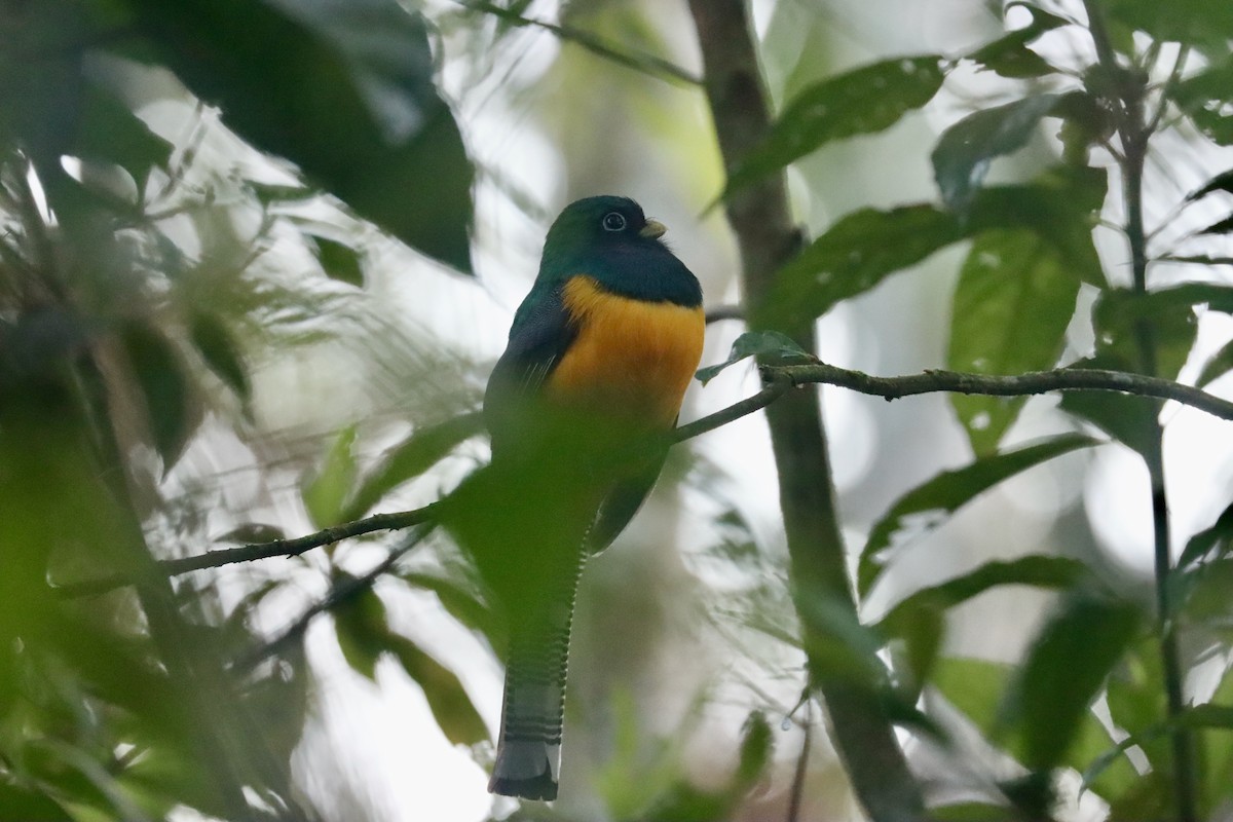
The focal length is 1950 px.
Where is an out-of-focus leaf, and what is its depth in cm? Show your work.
Pixel: (954, 498)
Opposite edges: (862, 552), (1089, 437)
Size in pixels = √((1089 − 862)² + (552 − 437)²) = 254 px
Physical size ≈ 10.5 cm
Depth = focal length × physical size / size in pixels = 1950 × 10.5 / 254 = 80.6 cm
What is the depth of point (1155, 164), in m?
0.803
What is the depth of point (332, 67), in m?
0.566
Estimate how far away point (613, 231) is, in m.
1.154
